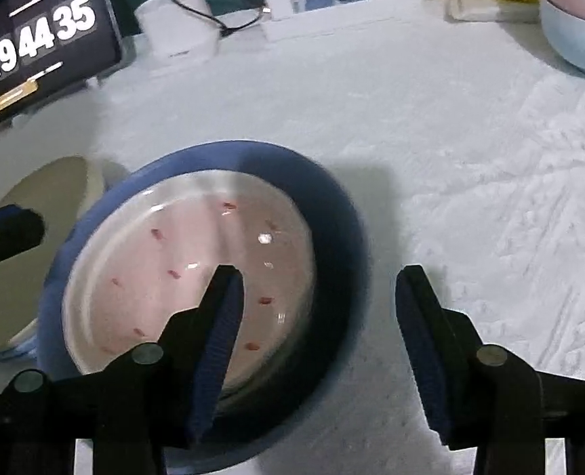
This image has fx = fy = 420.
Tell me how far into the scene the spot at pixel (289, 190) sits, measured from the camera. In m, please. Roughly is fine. 0.19
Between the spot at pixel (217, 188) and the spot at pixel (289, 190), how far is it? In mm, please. 44
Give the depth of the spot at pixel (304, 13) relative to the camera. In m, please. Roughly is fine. 0.41
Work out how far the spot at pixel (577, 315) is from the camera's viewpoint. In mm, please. 186
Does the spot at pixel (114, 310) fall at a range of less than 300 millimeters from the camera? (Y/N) Y
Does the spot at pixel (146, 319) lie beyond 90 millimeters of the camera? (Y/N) Y
